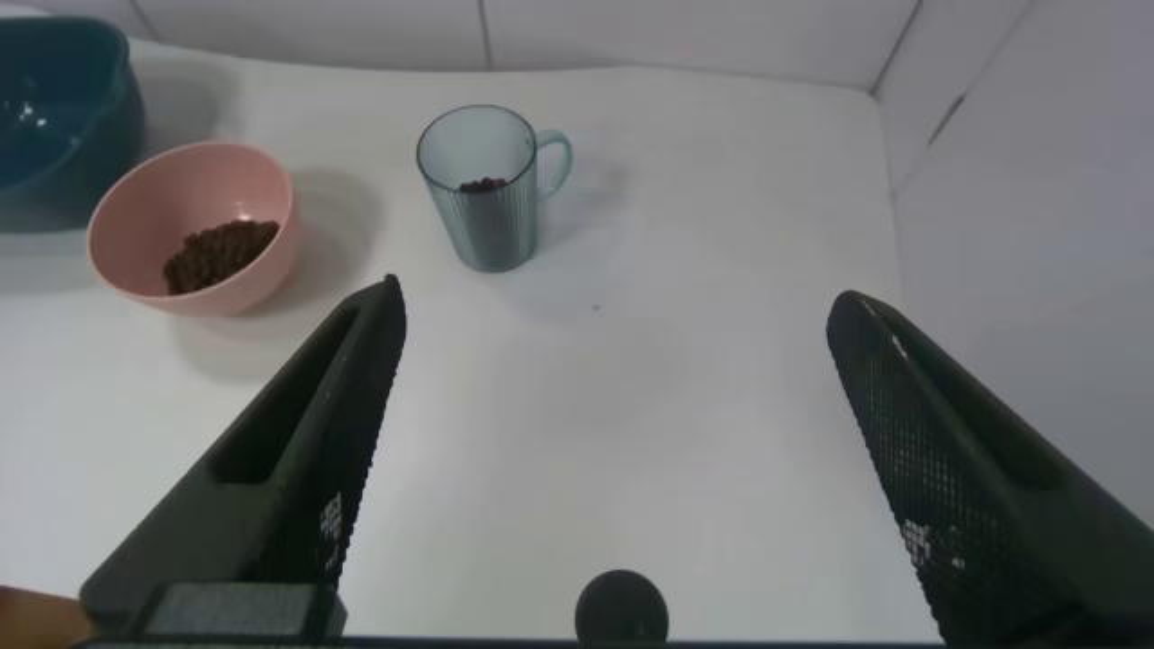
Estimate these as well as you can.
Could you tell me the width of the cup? 3.6 inches.
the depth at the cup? 15.8 inches.
